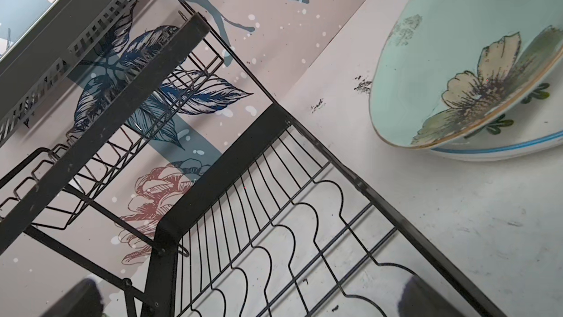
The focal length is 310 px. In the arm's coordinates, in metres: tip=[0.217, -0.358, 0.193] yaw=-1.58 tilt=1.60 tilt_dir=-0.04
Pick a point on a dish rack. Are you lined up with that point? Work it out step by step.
Dish rack: pixel (299, 293)
Where the gripper would land, going straight down: below the picture
Gap right in the picture ≈ -0.076 m
Gap up in the picture ≈ 0.130 m
Picture right, in the arm's axes = (cos(yaw), sin(yaw)) = (cos(-1.58), sin(-1.58)) = (-0.009, -1.000)
Picture up, in the arm's axes = (-sin(yaw), cos(yaw)) = (1.000, -0.009)
Move = gap right × picture right + gap up × picture up = -0.076 × (-0.009, -1.000) + 0.130 × (1.000, -0.009) = (0.131, 0.075) m
New position = tip + move = (0.217, -0.358) + (0.131, 0.075) = (0.348, -0.283) m
Distance to move = √(0.131² + 0.075²) = 0.151 m
Lined up (within 0.02 m)? 0.151 ≥ 0.02, so no
